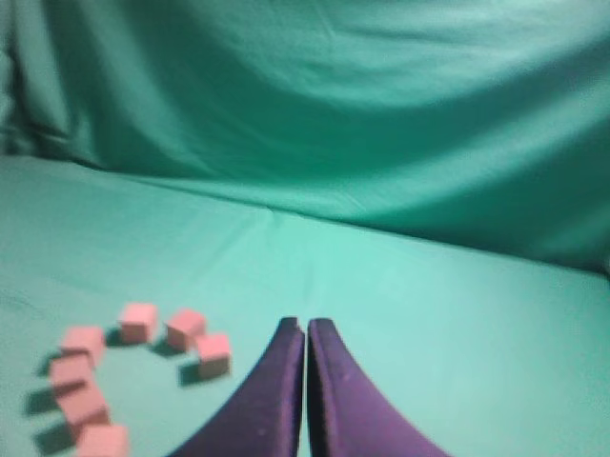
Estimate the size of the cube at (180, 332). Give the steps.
True size ≈ 4.5 cm
Opposite edges: (168, 344), (200, 314)
Apparent size = √((200 - 168)² + (344 - 314)²) = 44 px
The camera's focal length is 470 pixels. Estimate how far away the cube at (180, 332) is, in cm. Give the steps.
Distance = focal length · true size / apparent size = 470 · 4.5 / 44 = 48.1 cm
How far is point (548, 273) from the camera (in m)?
0.665
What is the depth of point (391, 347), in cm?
50.9
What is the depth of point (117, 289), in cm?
58.3
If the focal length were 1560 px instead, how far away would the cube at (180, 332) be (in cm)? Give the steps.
Distance = focal length · true size / apparent size = 1560 · 4.5 / 44 = 159.5 cm
